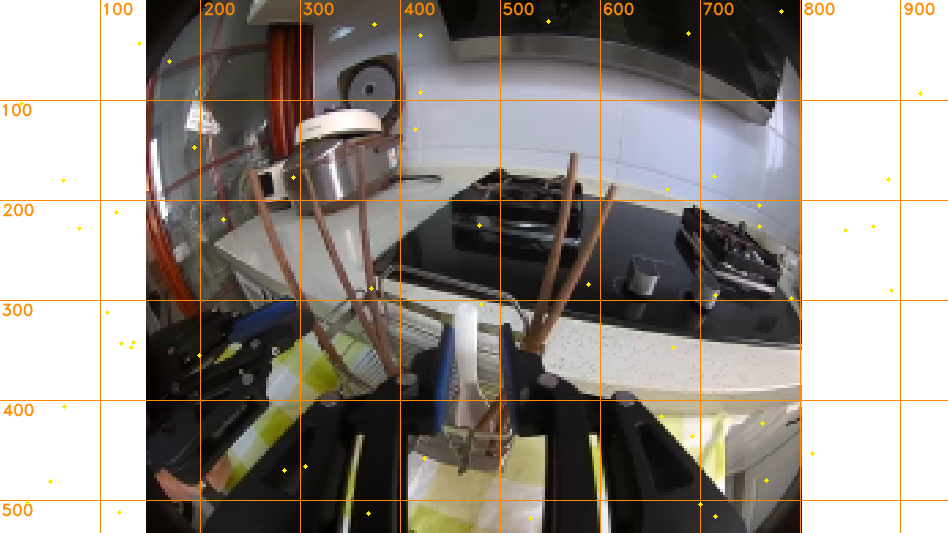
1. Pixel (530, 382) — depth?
75 millimeters
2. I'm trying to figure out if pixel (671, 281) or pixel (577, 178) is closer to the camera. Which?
pixel (671, 281)
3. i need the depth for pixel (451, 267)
322 millimeters
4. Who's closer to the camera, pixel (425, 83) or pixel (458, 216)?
pixel (458, 216)
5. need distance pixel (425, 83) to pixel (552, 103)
389 millimeters
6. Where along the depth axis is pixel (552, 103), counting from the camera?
545 millimeters
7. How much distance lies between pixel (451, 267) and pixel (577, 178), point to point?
505 millimeters
